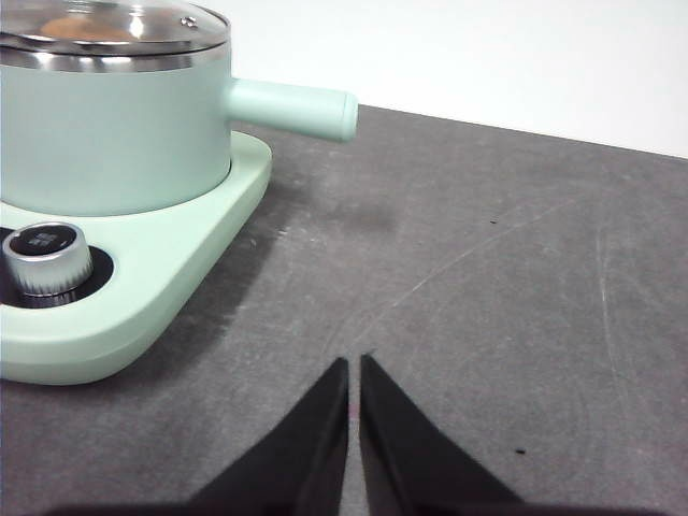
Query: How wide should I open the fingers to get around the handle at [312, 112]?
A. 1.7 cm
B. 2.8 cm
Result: B
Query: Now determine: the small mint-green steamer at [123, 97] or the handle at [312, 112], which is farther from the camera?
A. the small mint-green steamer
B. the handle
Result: B
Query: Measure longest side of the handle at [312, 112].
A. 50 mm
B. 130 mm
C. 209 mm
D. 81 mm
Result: D
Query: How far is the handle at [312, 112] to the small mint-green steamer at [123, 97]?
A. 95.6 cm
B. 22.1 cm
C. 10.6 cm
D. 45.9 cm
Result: C
